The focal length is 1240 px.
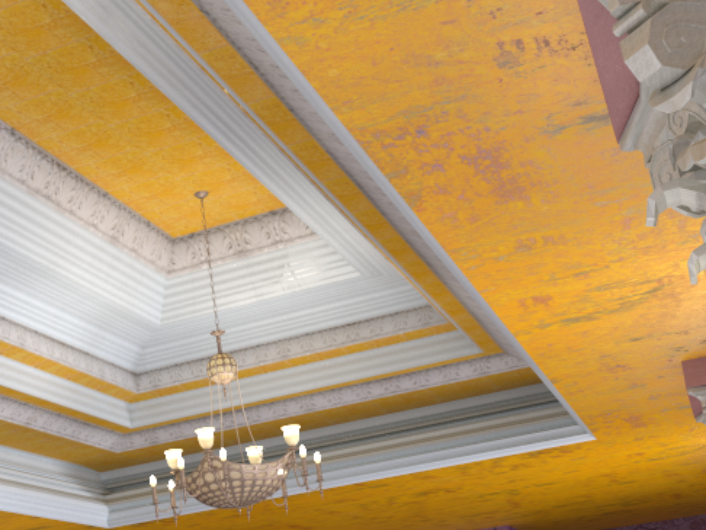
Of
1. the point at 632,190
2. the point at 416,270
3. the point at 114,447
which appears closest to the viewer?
the point at 632,190

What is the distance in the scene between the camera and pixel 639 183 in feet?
14.6

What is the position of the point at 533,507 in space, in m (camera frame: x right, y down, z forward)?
(1.83, 2.43, 12.62)

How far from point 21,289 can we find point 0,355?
0.46 meters

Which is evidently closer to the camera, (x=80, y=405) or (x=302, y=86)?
(x=302, y=86)

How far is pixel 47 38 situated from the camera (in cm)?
621

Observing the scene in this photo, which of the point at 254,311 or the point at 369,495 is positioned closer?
the point at 254,311

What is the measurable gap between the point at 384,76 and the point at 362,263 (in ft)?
16.9

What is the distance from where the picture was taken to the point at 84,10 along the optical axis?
5.14 meters

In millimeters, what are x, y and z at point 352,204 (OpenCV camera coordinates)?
(-11, -269, 5990)

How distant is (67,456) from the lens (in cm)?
984

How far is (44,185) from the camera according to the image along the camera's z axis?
739 centimetres

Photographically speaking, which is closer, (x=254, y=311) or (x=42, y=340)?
(x=42, y=340)

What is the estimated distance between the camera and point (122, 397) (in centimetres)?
947

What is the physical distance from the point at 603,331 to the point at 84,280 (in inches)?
136

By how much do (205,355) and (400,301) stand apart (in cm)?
154

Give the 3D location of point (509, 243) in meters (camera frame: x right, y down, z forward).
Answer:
(0.57, -0.06, 4.81)

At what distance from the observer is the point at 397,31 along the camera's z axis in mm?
3205

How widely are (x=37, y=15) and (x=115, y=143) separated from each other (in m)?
1.43

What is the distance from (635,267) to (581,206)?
34.7 inches

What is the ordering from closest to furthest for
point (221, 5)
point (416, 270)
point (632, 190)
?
1. point (221, 5)
2. point (632, 190)
3. point (416, 270)

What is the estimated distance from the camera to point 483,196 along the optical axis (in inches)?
170

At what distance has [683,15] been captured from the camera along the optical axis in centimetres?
274
